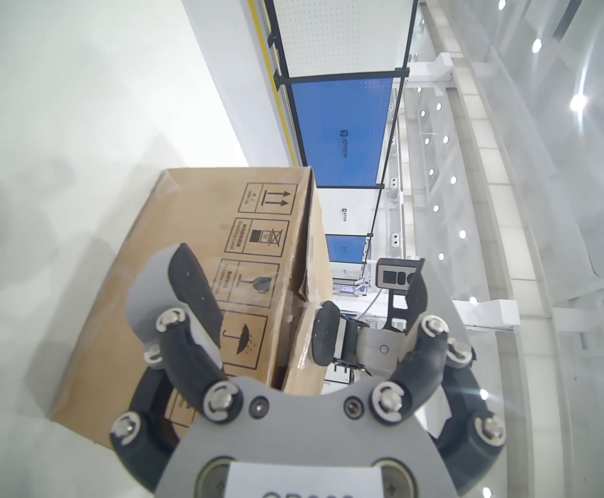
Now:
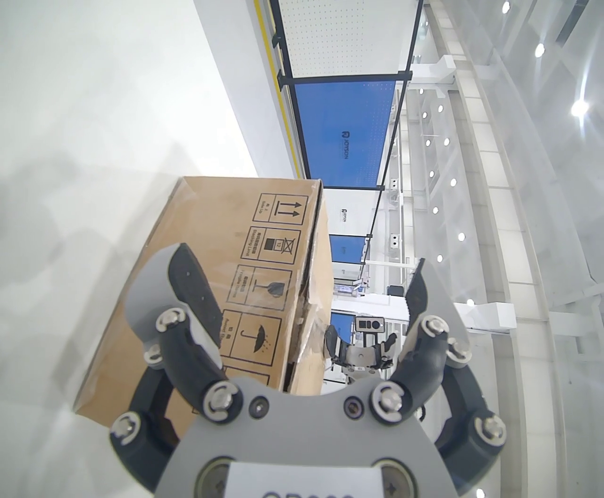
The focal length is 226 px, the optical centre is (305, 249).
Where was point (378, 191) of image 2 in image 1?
[378, 190]
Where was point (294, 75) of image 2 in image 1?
[291, 75]
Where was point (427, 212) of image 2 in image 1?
[427, 211]
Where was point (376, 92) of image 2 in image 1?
[373, 90]
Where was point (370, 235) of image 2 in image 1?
[370, 234]
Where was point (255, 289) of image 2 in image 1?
[240, 284]
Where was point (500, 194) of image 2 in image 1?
[501, 191]
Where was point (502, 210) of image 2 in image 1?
[503, 206]
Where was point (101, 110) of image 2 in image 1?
[74, 97]
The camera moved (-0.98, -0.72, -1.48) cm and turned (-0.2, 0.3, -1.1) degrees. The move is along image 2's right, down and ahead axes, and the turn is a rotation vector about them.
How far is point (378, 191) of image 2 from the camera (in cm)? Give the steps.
Match in image 1: (378, 190)
Lens distortion: small
With the camera's turn undone = (378, 190) rotated by (0.2, -0.3, 1.1) degrees = (378, 191)
Shift in x = 378 − 378 = 0 px, too small to triangulate
Estimated depth ≈ 305.3 cm
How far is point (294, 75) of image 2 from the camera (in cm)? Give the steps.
Match in image 1: (291, 75)
Lens distortion: too large to triangulate
Estimated depth ≈ 193.5 cm
